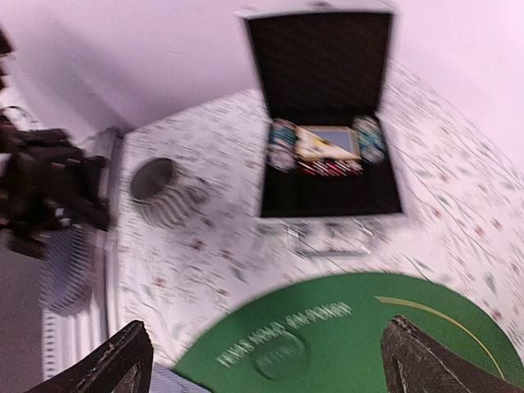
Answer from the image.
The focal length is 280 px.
**You're looking through the wrist camera. How would you move to aim straight at the black case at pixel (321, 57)?**
right by 3.3 in; up by 4.4 in

**Tell me the sideways offset of the ribbed grey mug relative to the end effector.**
left by 5.1 in

**What's the forward offset of the black case from the fingertips along the tool axis?**
13.6 in

**how far do the fingers have to go forward to get to the ribbed grey mug**
10.3 in

